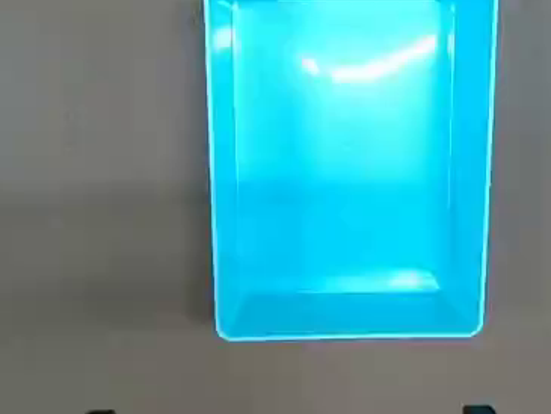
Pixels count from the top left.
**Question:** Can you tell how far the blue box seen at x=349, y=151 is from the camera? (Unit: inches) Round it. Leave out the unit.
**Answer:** 23

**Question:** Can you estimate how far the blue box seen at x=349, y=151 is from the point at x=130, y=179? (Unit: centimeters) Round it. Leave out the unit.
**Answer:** 22

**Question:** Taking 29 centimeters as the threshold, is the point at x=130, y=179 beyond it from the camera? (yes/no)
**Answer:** yes

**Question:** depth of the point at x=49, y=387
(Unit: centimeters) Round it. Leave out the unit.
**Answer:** 65

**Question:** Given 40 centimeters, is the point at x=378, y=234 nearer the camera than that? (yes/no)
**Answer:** no

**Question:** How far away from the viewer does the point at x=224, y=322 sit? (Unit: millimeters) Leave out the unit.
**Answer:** 533

